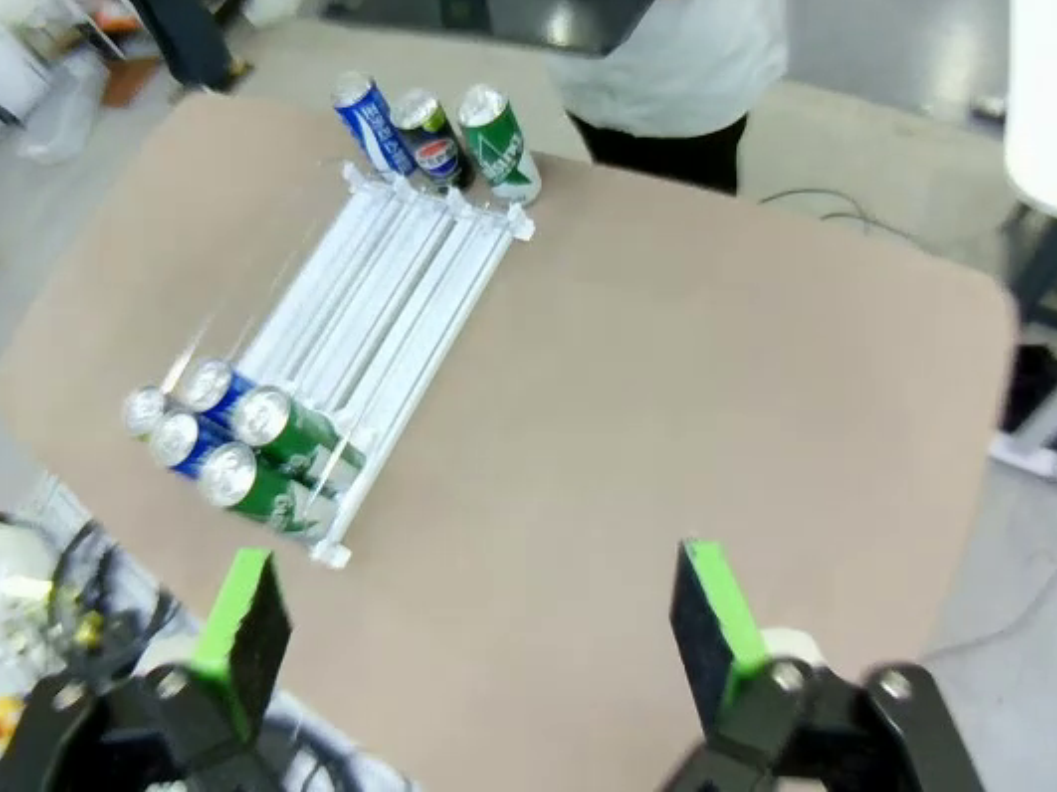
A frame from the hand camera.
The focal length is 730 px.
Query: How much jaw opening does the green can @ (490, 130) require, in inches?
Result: 1.9 inches
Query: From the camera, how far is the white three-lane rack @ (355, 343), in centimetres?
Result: 71.5 centimetres
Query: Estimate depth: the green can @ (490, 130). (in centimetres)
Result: 64.0 centimetres
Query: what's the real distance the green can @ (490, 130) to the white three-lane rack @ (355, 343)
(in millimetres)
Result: 248 millimetres
